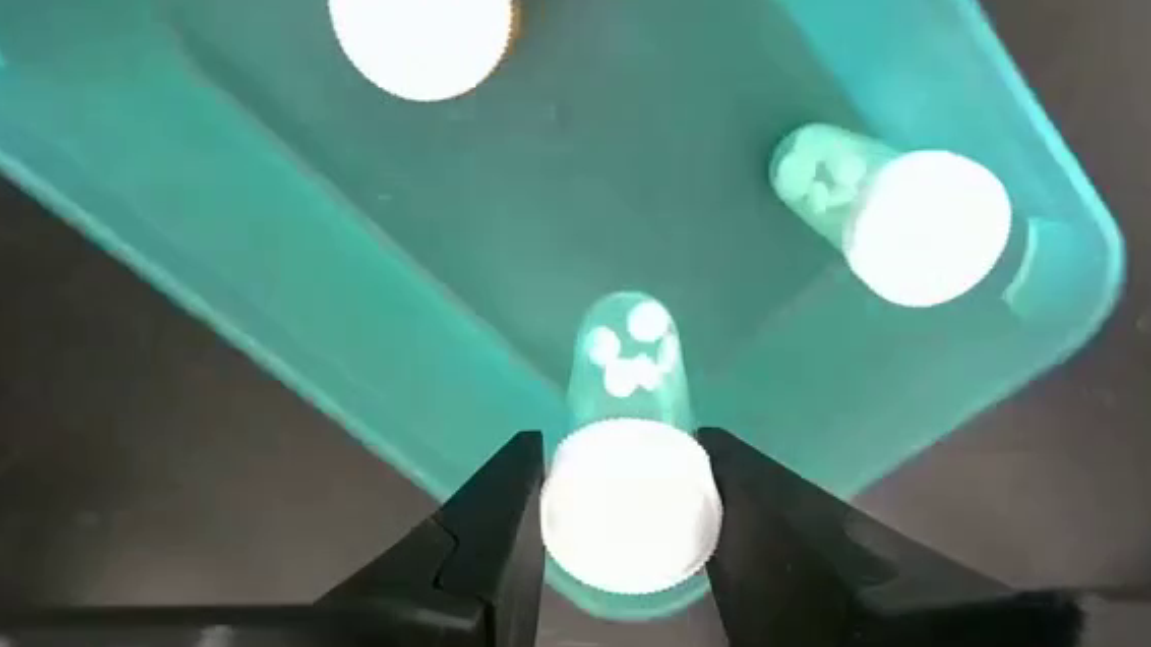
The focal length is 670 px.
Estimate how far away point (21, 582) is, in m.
0.240
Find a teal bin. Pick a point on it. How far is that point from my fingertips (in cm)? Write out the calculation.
Where the fingertips would meet: at (634, 467), depth ≈ 10.9 cm
Teal bin: at (289, 232), depth ≈ 15.4 cm
Forward = object depth - fingertip depth = 15.4 - 10.9 = 4.5 cm
Right of the fingertips ≈ -7.6 cm
Down from the fingertips ≈ -4.7 cm
Total distance = √(forward² + right² + down²) = √(4.5² + (-7.6)² + (-4.7)²) = 10.0 cm
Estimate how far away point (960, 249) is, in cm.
11.9
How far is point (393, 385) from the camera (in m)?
0.147
